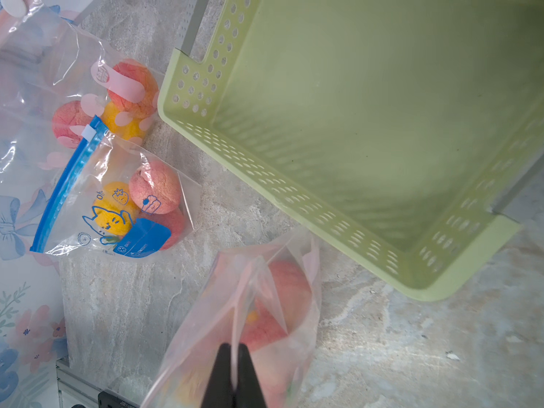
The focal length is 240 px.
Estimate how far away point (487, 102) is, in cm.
19.9
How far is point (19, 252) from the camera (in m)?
0.604
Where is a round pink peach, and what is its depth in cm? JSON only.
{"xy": [155, 185], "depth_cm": 28.8}
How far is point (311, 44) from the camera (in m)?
0.267
